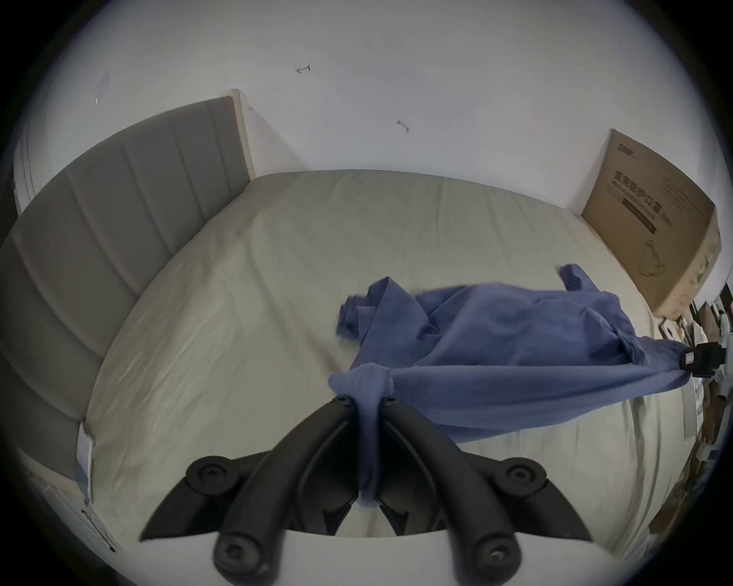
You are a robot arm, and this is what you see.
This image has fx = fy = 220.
Does the spot at <307, 406> lie beyond 30 centimetres of the camera?
Answer: No.
Distance of the spot at <502, 244> from the lens, in centimetres?
Answer: About 40.3 centimetres.
Need depth of the spot at <265, 246> from the camera. [centimetres]
Answer: About 38.4 centimetres.
Nearer to camera: the spot at <303, 195>, or the spot at <470, 180>?
Answer: The spot at <303, 195>.
